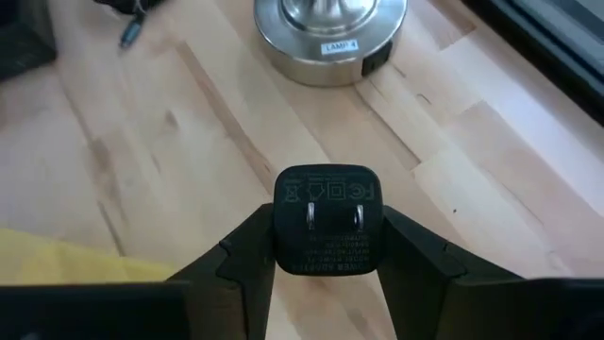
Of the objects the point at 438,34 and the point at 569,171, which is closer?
the point at 569,171

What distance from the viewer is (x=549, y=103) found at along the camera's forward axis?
0.240 meters

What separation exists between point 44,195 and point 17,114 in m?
0.092

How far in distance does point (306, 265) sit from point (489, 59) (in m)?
0.259

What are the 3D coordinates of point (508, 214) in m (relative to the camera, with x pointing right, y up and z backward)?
(0.149, -0.033, -0.218)

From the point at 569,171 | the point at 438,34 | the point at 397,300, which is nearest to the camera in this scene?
the point at 397,300

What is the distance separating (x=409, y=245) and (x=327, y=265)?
0.081 ft

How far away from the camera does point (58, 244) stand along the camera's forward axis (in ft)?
0.795

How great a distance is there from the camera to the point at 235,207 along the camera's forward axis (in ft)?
0.783

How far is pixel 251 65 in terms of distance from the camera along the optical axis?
277mm

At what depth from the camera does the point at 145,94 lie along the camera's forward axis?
0.913 feet

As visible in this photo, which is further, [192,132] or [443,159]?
[192,132]

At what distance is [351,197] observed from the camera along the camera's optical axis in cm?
9.1

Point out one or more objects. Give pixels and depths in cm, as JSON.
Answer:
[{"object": "black plug adapter", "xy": [326, 220], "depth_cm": 8.8}]

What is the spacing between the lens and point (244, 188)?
0.243 meters

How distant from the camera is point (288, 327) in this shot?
0.210 m

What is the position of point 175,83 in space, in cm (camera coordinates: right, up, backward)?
(-11.5, 7.8, -27.9)
